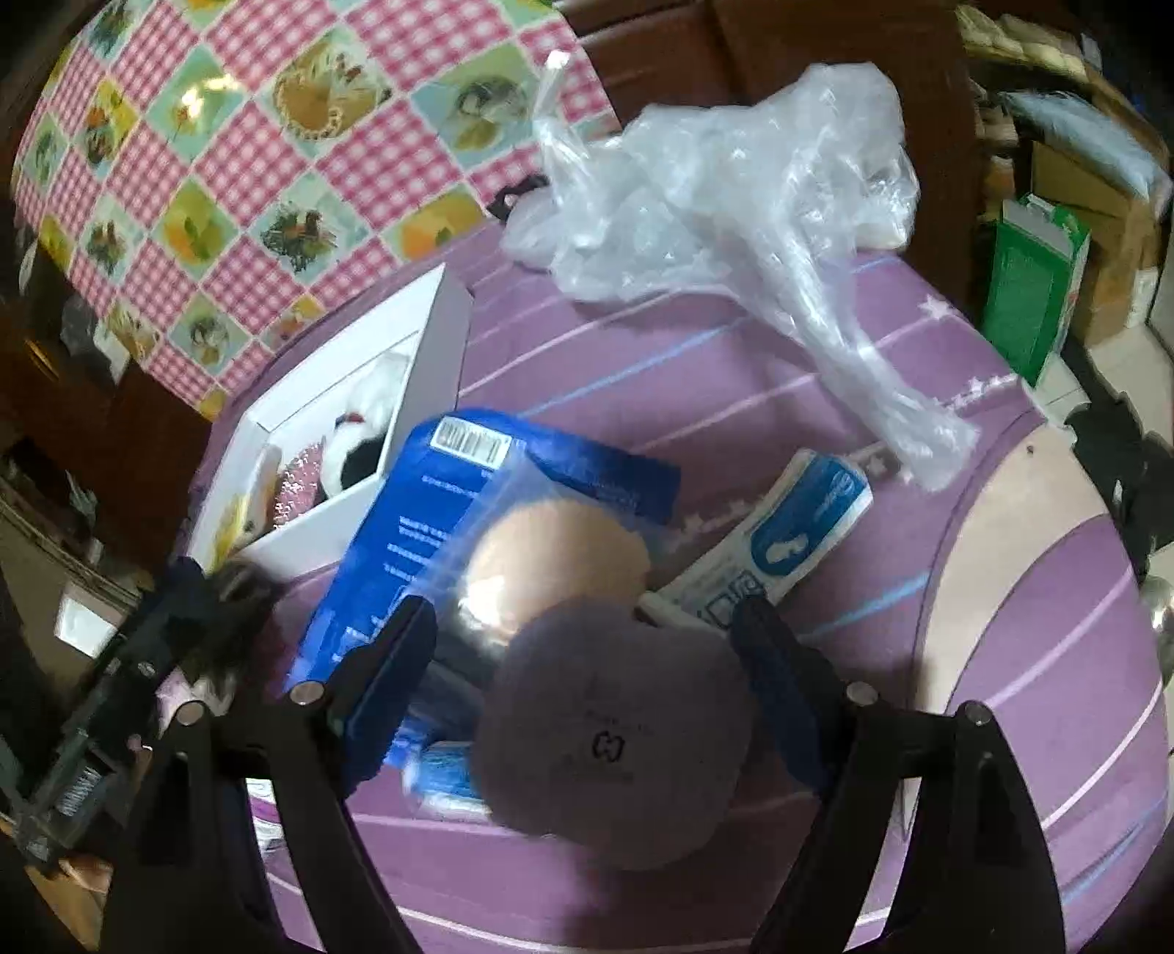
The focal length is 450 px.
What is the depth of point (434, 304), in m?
0.250
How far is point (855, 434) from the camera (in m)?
0.132
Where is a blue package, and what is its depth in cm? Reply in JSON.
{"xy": [450, 455], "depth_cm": 15.1}
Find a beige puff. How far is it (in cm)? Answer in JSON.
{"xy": [548, 555], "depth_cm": 12.2}
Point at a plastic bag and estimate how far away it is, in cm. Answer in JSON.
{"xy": [760, 203], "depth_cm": 8.8}
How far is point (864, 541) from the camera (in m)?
0.114
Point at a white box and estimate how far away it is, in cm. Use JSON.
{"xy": [287, 548], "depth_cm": 20.2}
